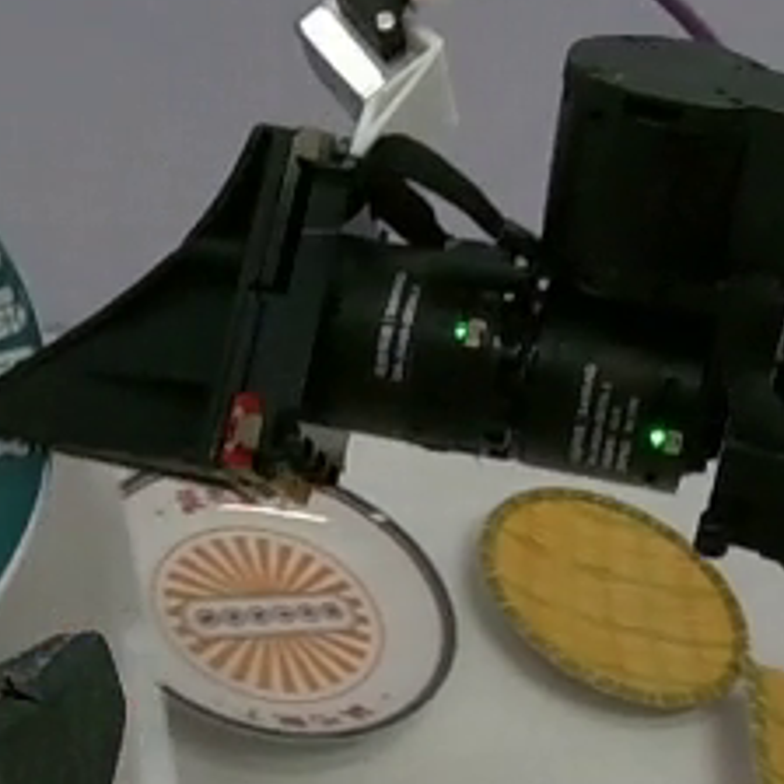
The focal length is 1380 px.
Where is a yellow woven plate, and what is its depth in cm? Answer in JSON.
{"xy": [596, 582], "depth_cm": 85.9}
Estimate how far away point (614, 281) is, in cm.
35.6
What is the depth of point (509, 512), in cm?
86.0
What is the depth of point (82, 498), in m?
0.504
